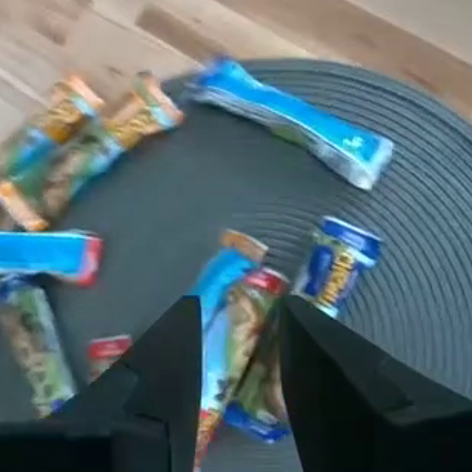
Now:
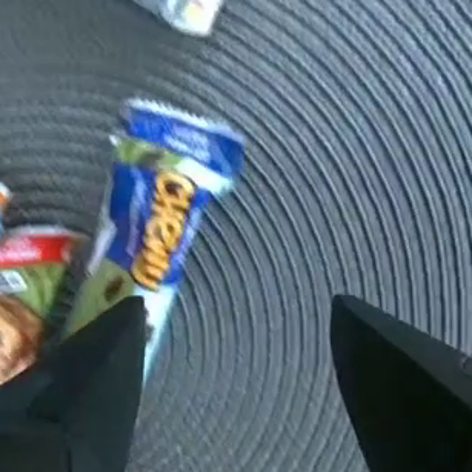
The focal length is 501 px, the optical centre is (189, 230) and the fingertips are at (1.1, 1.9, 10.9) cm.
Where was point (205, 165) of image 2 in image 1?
[360, 251]
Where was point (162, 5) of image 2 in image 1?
[349, 175]
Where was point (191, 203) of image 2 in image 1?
[353, 267]
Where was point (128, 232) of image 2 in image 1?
[317, 278]
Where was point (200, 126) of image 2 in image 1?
[360, 232]
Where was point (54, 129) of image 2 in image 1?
[284, 227]
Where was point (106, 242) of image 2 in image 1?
[303, 282]
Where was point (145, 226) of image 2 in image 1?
[327, 276]
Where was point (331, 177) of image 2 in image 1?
[427, 268]
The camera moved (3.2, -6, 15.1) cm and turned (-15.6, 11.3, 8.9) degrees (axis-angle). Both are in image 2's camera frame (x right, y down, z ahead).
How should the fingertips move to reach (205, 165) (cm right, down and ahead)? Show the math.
In image 1: (360, 251)
Lens distortion: small
With the camera's turn undone = (360, 251) rotated by (15.6, -11.3, -8.9) degrees = (249, 96)
Shift in y = 96 - 165 = -69 px
Pixels from centre = 96 - 230 = -134 px
Depth = (focal length * move down - pixels from centre * move ahead) / shift = (501 * (-6) - (-134) * 15.1) / (-69) = (-3006 - (-2023.4)) / (-69) = -982.6 / (-69) = 14.2 cm
Right of the camera = (x - centre x) * depth / focal length = (205 - 189) * 14.2 / 501 = 0.5 cm
Down from the camera = (y - centre y) * depth / focal length = (165 - 230) * 14.2 / 501 = -1.8 cm
From the fingertips = (right, down, depth) - fingertips = (0.5, -1.8, 14.2) - (1.1, 1.9, 10.9) = (-0.6, -3.7, 3.3) cm
Would the fingertips close on that exact spot? no
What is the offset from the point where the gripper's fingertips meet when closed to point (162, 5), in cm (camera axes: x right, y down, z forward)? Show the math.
In image 1: (349, 175)
Lens distortion: small
With the camera's turn undone = (349, 175) rotated by (15.6, -11.3, -8.9) degrees = (231, 17)
Shift in x = 231 - 162 = 69 px
Pixels from centre = 231 - 189 = 42 px
Depth = (focal length * move right - pixels from centre * move ahead) / shift = (501 * 3.2 - 42 * 15.1) / 69 = (1603.2 - 634.2) / 69 = 969 / 69 = 14.0 cm
Right of the camera = (x - centre x) * depth / focal length = (162 - 189) * 14.0 / 501 = -0.8 cm
Down from the camera = (y - centre y) * depth / focal length = (5 - 230) * 14.0 / 501 = -6.3 cm
From the fingertips = (right, down, depth) - fingertips = (-0.8, -6.3, 14.0) - (1.1, 1.9, 10.9) = (-1.9, -8.2, 3.1) cm
Would the fingertips close on that exact spot? no
